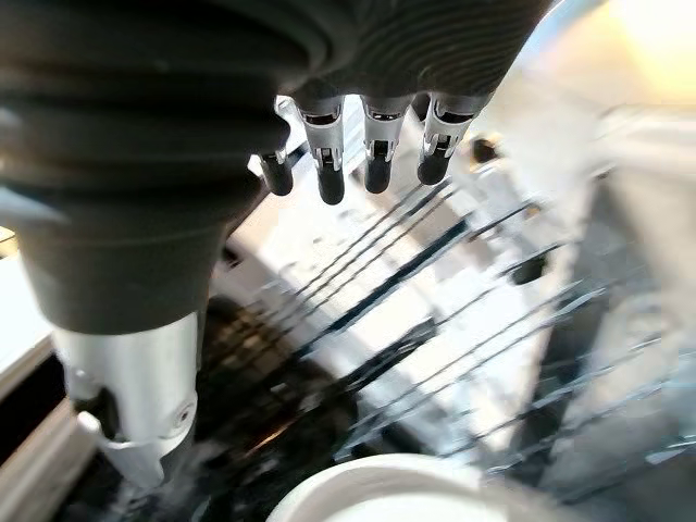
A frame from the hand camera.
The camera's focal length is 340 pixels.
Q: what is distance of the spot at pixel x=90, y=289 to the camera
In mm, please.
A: approximately 66 mm
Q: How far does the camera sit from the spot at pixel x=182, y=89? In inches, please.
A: approximately 2.0 in
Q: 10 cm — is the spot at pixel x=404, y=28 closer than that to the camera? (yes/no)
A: yes
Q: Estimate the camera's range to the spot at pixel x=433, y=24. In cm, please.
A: approximately 6.5 cm
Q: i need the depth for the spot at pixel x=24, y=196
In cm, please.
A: approximately 5.3 cm
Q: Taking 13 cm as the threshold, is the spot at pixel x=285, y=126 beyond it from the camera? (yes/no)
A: no
